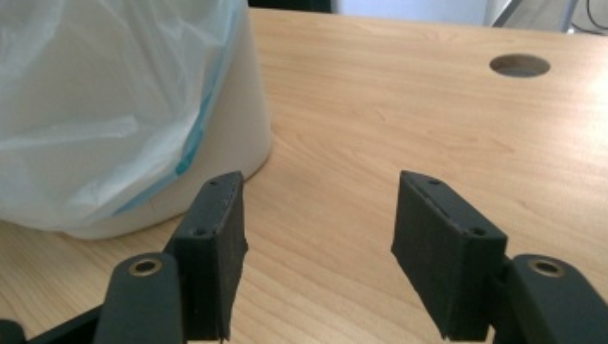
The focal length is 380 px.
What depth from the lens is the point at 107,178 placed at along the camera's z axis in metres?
0.21

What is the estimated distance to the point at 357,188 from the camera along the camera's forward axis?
26.3 cm

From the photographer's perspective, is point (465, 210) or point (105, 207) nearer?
point (465, 210)

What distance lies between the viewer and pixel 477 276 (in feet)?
0.24

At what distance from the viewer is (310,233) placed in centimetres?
23.8

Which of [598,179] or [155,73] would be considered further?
[598,179]

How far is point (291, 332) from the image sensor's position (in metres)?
0.19

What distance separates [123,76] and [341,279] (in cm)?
16.0

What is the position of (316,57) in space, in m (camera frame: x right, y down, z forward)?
(0.014, -0.133, 0.439)

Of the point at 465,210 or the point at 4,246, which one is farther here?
the point at 4,246

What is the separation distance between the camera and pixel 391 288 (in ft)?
0.66

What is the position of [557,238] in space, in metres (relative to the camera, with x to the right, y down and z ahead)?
(0.141, 0.037, 0.212)

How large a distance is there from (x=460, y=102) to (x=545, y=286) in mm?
291

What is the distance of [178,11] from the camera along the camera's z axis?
188mm

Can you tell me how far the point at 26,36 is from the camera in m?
0.16

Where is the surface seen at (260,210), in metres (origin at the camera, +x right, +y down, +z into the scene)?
(-0.030, 0.027, 0.259)

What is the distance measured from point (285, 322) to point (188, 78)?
0.14 meters

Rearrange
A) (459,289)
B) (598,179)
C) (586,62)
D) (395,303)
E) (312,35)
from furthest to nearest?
(312,35) > (586,62) > (598,179) > (395,303) > (459,289)

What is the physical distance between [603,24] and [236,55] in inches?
81.94

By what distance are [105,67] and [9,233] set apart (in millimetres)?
183

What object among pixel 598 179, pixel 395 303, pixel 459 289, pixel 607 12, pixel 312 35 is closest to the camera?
pixel 459 289

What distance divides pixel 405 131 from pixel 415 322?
0.16 m

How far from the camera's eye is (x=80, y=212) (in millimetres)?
208
